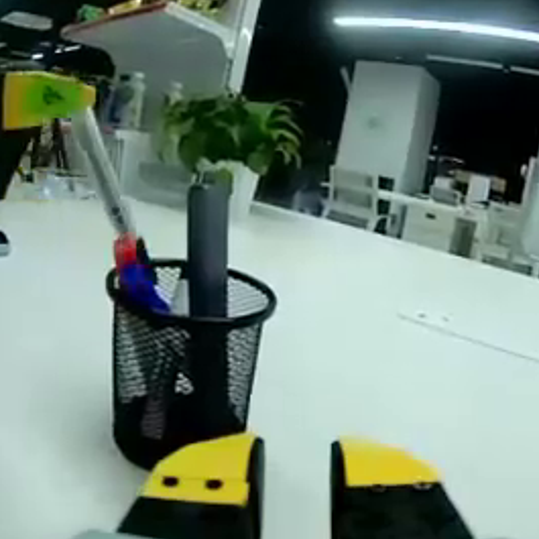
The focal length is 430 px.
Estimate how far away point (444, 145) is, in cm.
581.5
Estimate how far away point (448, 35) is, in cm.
450.4
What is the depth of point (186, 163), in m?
0.990
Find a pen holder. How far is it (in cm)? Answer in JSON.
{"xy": [182, 369], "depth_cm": 18.5}
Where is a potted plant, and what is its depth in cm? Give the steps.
Position in the image: (230, 135)
Endpoints: (193, 171), (268, 102)
Apparent span = √((268 − 193)² + (171 − 102)²) = 102 px
Physical span ≈ 24.3 cm
Distance = focal length × physical span / apparent span = 430 × 24.3 / 102 = 102.4 cm
